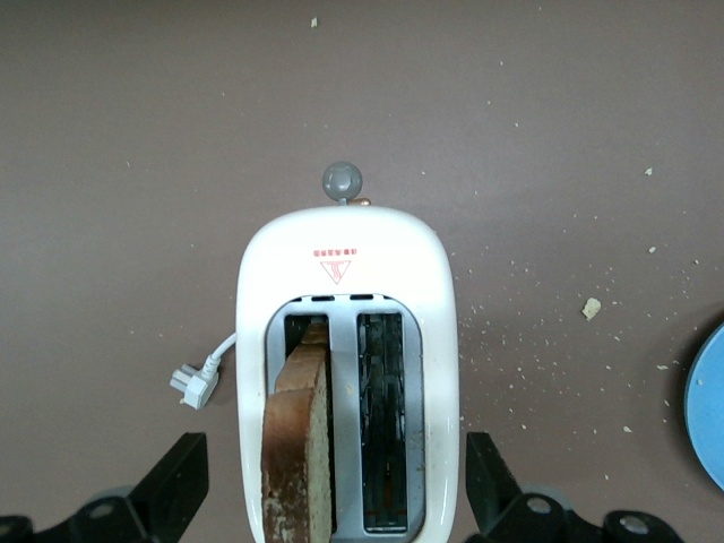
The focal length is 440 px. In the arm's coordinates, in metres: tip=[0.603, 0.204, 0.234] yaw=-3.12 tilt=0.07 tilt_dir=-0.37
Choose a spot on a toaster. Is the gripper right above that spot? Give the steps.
Toaster: pixel (345, 339)
Where the gripper would land: (358, 375)
Offset right in the image ≈ -0.007 m
Offset up in the image ≈ 0.021 m
Image right, in the arm's axes = (cos(yaw), sin(yaw)) = (cos(-3.12), sin(-3.12)) = (-1.000, -0.022)
Image up, in the arm's axes = (-sin(yaw), cos(yaw)) = (0.022, -1.000)
Move = offset right · image right + offset up · image up = -0.007 · (-1.000, -0.022) + 0.021 · (0.022, -1.000) = (0.007, -0.021) m
New position = tip + move = (0.603, 0.204) + (0.007, -0.021) = (0.610, 0.183) m
Length of the move = √(0.007² + (-0.021)²) = 0.022 m
Lined up (within 0.02 m)? 0.022 ≥ 0.02, so no
